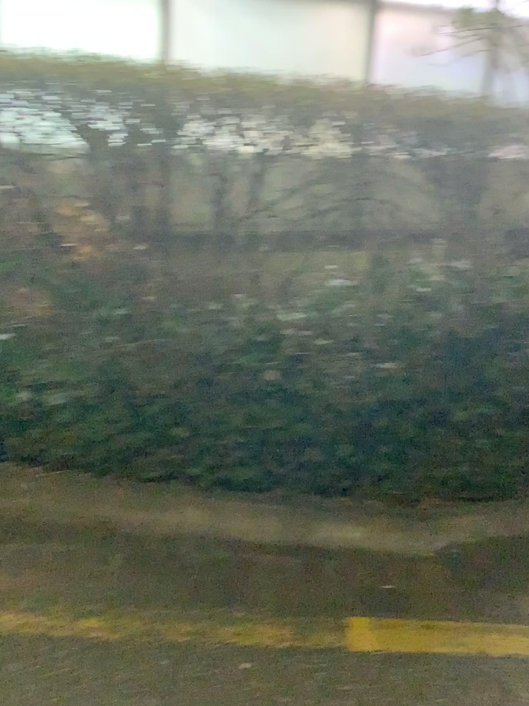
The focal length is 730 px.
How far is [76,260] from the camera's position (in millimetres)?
2400

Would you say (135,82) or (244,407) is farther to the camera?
(244,407)

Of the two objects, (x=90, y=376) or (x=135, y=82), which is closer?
(x=135, y=82)

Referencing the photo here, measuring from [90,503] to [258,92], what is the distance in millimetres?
1525

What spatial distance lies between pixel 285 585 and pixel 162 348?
2.93 feet

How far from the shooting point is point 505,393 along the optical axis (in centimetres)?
252

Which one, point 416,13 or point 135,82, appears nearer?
point 135,82

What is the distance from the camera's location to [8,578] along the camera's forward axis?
90.1 inches

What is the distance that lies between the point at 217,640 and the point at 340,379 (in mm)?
915

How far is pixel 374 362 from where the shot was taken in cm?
248

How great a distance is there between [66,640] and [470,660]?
1.14 metres

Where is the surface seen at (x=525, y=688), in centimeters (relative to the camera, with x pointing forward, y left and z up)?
(204, -72, -92)

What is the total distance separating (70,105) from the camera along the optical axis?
2.15m

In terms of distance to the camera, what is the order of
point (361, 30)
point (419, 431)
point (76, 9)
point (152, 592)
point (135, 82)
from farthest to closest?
point (361, 30) > point (76, 9) > point (419, 431) > point (152, 592) > point (135, 82)

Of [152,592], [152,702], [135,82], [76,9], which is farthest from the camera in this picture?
[76,9]

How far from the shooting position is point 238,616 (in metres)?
2.21

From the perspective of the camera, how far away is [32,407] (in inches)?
106

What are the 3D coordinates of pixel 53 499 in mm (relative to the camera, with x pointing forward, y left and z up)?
(2650, 753, -522)

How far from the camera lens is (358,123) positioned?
2.14m

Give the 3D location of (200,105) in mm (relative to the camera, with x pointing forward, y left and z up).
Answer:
(2141, 191, 735)

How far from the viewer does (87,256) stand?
2.40 metres

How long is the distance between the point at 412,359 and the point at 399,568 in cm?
70

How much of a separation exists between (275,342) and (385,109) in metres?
0.85
